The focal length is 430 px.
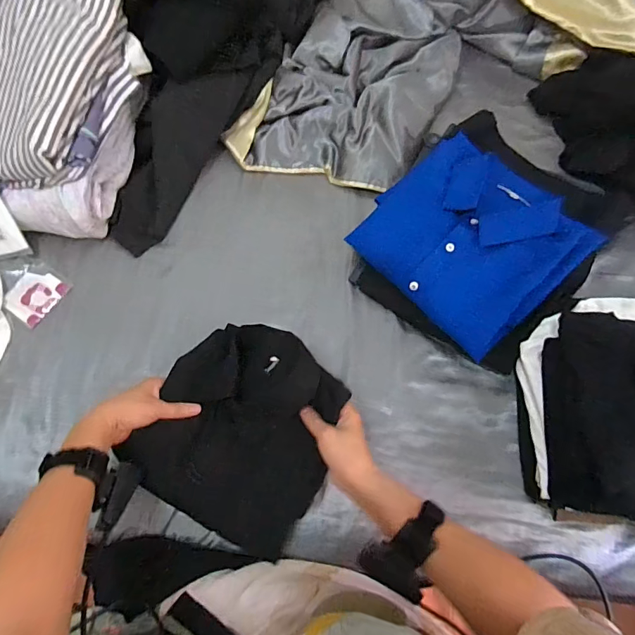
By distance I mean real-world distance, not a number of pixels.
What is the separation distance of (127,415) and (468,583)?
41.7 centimetres

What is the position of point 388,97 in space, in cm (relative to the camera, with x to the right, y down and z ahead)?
(12.8, -39.5, 77.3)

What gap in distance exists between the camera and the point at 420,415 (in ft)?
1.97

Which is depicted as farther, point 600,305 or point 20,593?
point 600,305

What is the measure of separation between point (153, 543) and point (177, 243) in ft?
1.45

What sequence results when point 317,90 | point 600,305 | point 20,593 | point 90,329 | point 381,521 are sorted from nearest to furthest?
1. point 20,593
2. point 381,521
3. point 600,305
4. point 90,329
5. point 317,90

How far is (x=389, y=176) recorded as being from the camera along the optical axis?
736mm

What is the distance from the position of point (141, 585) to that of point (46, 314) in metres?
0.41

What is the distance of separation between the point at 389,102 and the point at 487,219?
0.979ft

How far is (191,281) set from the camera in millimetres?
688

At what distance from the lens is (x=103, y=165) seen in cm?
67.4

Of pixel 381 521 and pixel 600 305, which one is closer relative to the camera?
pixel 381 521

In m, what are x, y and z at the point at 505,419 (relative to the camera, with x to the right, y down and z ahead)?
(0.262, 0.143, 0.601)

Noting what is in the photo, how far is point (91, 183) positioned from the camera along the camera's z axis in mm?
647

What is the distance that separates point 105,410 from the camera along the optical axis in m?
0.51

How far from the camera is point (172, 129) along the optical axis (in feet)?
2.33

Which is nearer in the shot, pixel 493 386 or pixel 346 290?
pixel 493 386

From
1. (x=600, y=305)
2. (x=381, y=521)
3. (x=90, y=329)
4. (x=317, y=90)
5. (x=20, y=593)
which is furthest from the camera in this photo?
(x=317, y=90)

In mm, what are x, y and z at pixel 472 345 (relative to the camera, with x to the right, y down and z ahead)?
(215, 39, 599)

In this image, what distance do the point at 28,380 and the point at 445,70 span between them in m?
0.90

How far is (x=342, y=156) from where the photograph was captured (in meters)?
0.76

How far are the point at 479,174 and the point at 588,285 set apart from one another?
0.838 feet

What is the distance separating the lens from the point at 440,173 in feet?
2.22
